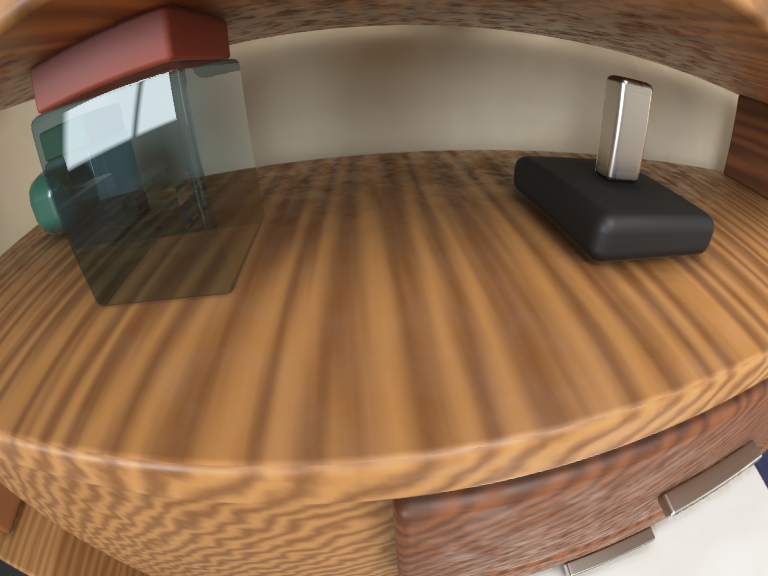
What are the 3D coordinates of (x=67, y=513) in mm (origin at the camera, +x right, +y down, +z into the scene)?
(-618, 440, 416)

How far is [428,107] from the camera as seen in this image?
2.489ft

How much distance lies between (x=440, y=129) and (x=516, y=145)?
0.203m

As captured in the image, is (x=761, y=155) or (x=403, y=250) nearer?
(x=403, y=250)

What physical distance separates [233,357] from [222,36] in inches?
13.21

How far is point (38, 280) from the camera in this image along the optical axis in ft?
1.275

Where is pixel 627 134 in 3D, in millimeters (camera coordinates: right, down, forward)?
(300, -189, 350)

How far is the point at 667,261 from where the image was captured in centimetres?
34.8

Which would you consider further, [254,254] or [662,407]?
[254,254]

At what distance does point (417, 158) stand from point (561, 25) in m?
0.374

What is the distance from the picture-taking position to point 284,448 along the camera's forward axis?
0.198 m

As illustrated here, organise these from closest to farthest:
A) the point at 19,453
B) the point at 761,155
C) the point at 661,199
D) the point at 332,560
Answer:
the point at 19,453 → the point at 661,199 → the point at 332,560 → the point at 761,155

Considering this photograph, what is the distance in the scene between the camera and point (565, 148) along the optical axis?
0.833m

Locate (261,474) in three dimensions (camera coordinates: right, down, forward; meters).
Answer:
(-0.073, 0.111, 0.188)

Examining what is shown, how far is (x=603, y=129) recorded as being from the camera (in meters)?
0.373

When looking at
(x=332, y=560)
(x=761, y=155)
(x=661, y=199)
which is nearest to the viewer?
(x=661, y=199)

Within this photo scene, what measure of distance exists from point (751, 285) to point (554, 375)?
0.364m

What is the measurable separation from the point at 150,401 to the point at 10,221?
1228mm

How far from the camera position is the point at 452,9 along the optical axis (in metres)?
0.384

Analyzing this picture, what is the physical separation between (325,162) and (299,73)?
228mm

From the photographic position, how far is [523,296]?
309 mm

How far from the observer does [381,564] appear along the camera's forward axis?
53.6 cm
